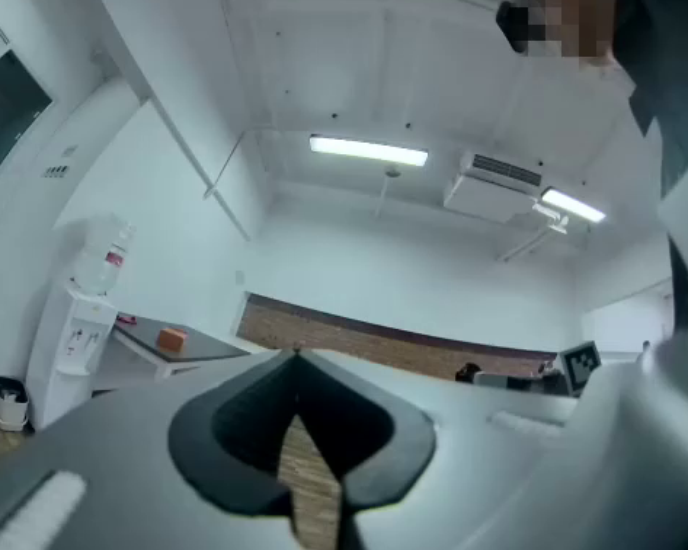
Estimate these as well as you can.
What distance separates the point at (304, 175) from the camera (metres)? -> roughly 2.77 m
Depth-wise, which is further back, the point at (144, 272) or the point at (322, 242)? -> the point at (322, 242)
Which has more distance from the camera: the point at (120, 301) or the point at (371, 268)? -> the point at (371, 268)
